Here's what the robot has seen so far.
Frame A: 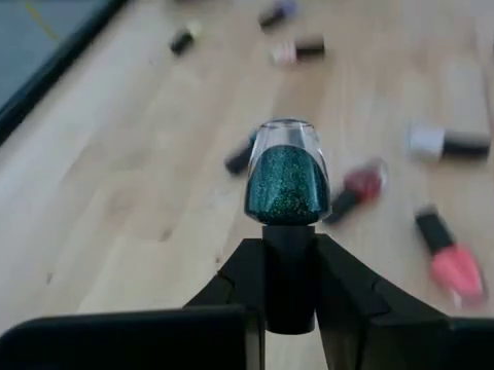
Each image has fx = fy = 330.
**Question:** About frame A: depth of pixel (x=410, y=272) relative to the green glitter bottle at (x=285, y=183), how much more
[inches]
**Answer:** 4.7 inches

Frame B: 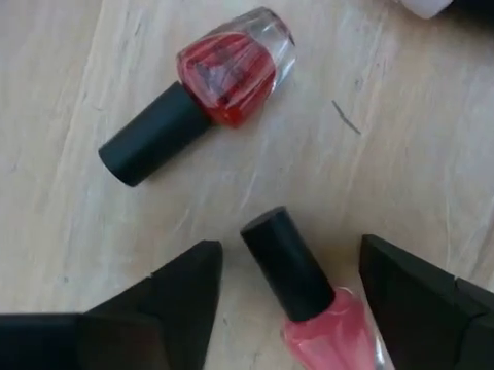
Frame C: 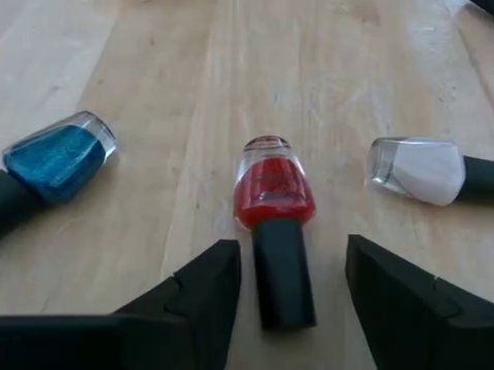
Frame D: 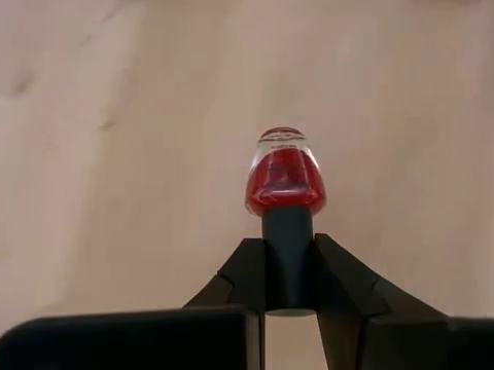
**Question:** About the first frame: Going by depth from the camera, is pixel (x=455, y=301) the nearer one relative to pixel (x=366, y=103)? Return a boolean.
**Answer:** True

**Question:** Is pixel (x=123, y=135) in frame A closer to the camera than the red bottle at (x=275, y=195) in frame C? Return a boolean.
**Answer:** False

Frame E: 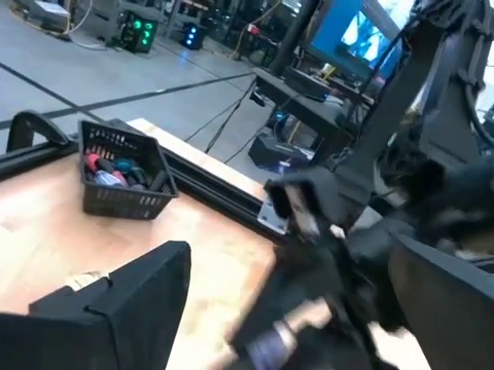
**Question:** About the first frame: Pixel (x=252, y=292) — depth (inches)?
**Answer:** 2.6 inches

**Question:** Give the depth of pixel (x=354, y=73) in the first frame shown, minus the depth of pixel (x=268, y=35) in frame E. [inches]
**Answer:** -207.6 inches

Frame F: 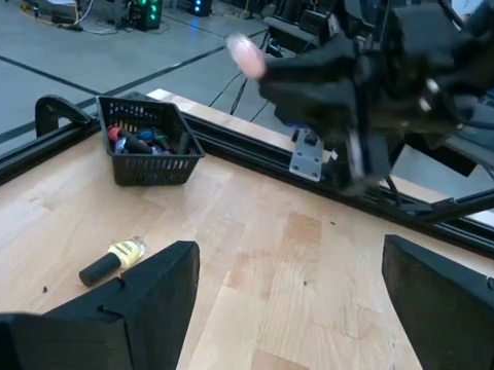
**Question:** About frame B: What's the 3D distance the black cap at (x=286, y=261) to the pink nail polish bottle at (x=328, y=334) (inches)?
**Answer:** 1.0 inches

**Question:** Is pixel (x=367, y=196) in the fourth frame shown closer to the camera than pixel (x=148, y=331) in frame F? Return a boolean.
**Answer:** False

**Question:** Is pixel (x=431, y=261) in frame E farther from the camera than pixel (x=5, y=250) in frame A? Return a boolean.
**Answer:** False

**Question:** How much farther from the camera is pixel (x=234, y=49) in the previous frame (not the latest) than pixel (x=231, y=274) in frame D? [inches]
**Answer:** 233.6 inches

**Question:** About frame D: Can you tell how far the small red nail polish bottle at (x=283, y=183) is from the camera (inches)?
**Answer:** 4.1 inches

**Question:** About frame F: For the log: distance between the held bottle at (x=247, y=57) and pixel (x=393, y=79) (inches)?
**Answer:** 4.6 inches

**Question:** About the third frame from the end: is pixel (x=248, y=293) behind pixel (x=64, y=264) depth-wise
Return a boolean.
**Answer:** False

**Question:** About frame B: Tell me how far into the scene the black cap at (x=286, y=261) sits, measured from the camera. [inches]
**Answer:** 3.8 inches

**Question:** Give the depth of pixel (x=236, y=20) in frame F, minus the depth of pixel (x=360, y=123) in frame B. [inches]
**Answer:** 230.0 inches

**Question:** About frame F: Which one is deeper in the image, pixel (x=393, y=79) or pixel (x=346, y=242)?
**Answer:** Pixel (x=346, y=242)

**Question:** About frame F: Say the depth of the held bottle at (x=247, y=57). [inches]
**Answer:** 10.3 inches

